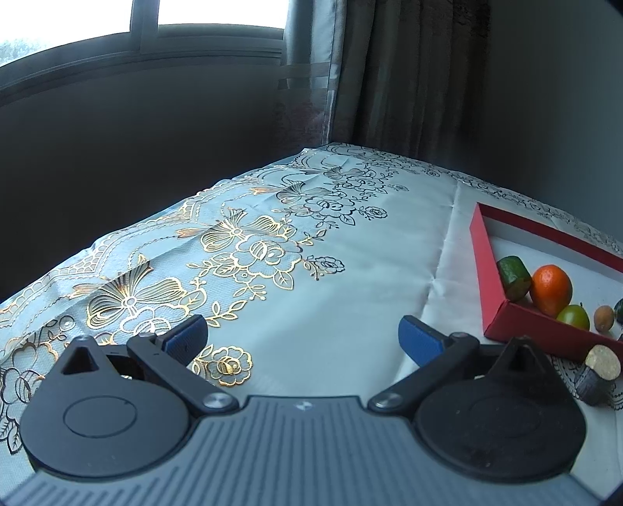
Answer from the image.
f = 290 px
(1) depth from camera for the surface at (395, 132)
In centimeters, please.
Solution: I'd say 75 cm.
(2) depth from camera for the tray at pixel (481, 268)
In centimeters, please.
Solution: I'd say 22 cm.
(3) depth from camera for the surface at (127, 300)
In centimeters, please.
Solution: I'd say 18 cm.
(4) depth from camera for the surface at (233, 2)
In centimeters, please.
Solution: I'd say 53 cm.
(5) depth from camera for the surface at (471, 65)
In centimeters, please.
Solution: I'd say 88 cm.
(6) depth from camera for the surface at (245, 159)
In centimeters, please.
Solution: I'd say 75 cm.
